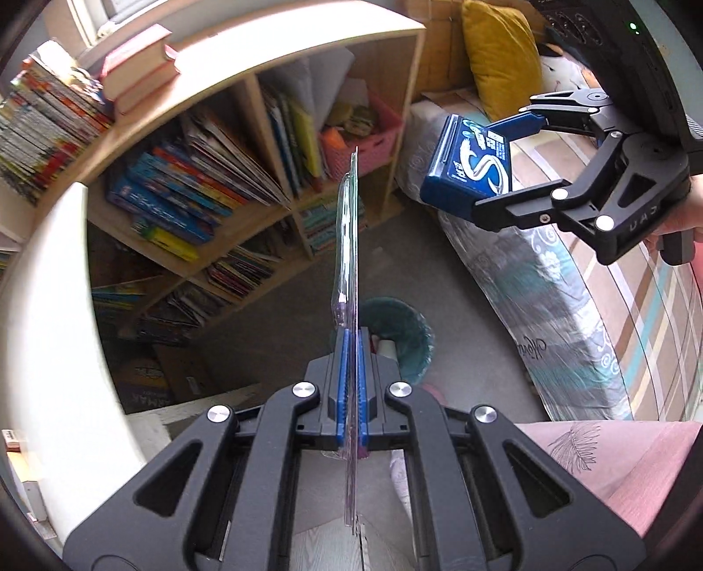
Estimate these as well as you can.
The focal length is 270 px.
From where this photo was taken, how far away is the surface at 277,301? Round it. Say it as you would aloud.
Eighty-nine centimetres
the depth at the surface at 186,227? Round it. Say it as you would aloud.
Forty-six centimetres
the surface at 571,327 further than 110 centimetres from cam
No
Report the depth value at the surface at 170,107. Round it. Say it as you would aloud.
Twenty-two centimetres
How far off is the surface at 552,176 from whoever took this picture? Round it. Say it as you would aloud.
Fifty-four centimetres
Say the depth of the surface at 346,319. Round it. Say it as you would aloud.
Twelve centimetres
